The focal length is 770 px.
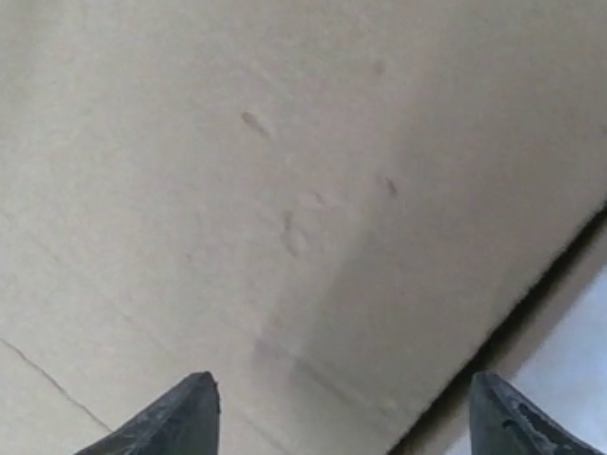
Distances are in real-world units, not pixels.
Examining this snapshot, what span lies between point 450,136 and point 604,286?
0.263 feet

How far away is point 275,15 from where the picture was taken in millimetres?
153

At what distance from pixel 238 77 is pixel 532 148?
6.0cm

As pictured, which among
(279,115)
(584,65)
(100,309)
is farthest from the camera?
(100,309)

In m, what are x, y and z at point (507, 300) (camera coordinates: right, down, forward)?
(0.040, 0.014, 0.146)

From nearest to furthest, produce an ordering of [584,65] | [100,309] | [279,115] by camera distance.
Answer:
1. [584,65]
2. [279,115]
3. [100,309]

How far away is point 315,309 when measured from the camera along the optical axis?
160 millimetres

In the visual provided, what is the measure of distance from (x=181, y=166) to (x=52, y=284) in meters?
0.04

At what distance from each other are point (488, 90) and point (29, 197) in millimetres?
105

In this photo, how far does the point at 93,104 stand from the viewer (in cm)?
17.0

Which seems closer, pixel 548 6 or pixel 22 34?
pixel 548 6

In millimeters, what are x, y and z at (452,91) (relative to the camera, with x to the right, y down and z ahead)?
(28, -25, 144)

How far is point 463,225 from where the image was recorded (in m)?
0.15

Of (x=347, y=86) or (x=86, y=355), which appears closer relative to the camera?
(x=347, y=86)

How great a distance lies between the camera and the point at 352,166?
0.15 metres

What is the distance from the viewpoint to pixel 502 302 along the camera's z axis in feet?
0.48

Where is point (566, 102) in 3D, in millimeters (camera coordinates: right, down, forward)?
(48, -23, 138)

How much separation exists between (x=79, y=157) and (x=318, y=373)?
2.77 inches

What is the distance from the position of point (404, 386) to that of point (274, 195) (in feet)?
0.15

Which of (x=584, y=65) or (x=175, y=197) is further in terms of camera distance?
(x=175, y=197)

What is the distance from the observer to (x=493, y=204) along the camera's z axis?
0.474 feet

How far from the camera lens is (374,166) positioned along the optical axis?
0.496 feet

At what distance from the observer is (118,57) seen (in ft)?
0.55
